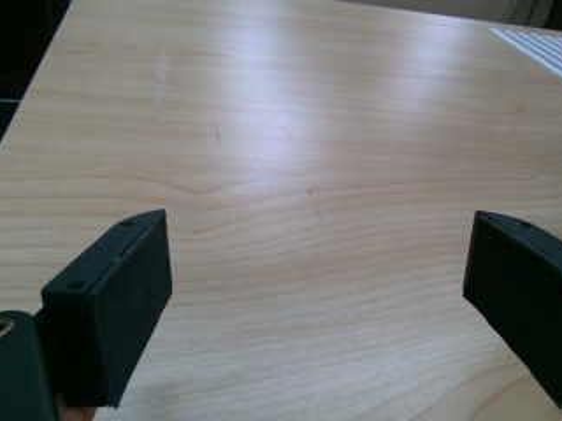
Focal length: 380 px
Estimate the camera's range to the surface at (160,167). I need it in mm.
192mm.

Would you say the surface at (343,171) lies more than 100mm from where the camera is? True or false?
True.

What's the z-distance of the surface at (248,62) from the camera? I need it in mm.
296mm.

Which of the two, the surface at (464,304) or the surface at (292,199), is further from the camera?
The surface at (292,199).

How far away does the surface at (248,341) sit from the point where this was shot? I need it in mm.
136mm.

